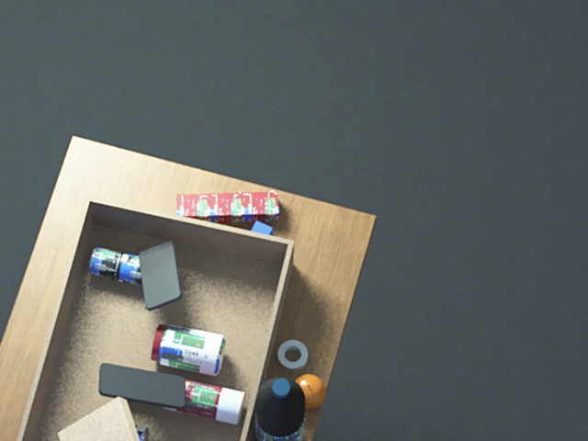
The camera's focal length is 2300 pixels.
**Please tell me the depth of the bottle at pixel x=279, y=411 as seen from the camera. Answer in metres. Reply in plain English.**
That's 4.02 m.

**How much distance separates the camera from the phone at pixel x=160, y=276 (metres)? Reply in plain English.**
The camera is 4.29 m from the phone at pixel x=160, y=276.

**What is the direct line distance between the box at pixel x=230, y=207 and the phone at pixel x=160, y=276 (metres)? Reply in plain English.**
~0.21 m

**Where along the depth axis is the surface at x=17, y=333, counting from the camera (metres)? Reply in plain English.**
It's 4.34 m away.

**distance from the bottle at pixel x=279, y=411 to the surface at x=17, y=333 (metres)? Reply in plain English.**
The distance is about 0.60 m.

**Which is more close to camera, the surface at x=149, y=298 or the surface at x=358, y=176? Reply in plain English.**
Pretty sure it's the surface at x=149, y=298.

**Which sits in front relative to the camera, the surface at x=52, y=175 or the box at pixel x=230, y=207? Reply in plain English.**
The box at pixel x=230, y=207, it seems.

